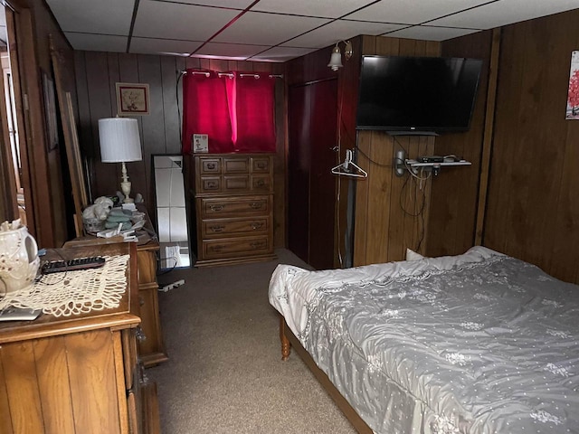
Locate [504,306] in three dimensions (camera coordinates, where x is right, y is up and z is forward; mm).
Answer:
(1095, -459, 2172)

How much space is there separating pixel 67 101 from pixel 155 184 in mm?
1636

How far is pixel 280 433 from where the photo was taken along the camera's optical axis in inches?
83.0

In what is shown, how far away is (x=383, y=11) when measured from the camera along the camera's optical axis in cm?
269

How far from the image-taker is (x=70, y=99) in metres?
3.24

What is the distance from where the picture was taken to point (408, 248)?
13.0 feet

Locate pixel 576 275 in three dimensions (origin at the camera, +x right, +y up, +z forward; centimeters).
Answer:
(182, -37, 269)

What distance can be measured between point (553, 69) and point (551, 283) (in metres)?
1.39

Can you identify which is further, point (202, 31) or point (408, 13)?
point (202, 31)

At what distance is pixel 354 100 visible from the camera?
3553 mm

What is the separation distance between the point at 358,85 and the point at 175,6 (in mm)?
1471

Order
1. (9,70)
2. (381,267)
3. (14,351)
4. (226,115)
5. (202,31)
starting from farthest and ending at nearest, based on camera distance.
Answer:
(226,115), (202,31), (381,267), (9,70), (14,351)

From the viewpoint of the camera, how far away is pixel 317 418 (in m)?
2.22

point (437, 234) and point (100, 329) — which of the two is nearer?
point (100, 329)

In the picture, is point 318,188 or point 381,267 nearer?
point 381,267

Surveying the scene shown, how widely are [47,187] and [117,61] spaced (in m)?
2.67

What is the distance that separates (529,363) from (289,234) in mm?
3743

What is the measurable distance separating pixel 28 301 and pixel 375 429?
4.43 ft

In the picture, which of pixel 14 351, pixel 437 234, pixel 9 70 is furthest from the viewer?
pixel 437 234

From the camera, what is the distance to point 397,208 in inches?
151

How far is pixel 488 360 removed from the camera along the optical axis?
164 centimetres

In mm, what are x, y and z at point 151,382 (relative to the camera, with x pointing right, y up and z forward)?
(-776, -929, 2396)

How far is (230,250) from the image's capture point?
15.4 feet
